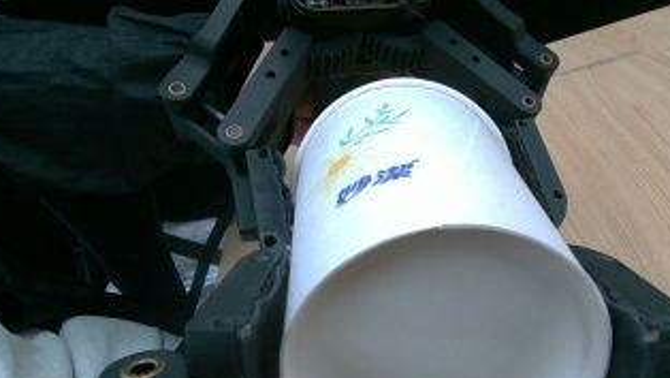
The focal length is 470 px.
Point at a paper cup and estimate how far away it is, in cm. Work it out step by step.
Location: (444, 359)
Endpoints: (290, 273), (601, 297)
Span in pixels = √((601 − 290)² + (297 − 273)²) = 312 px
Physical span ≈ 4.9 cm
Distance from the camera = focal length × physical span / span in pixels = 470 × 4.9 / 312 = 7.4 cm
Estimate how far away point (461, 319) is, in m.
0.072
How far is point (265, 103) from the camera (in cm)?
14.0
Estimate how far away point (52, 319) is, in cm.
35.3
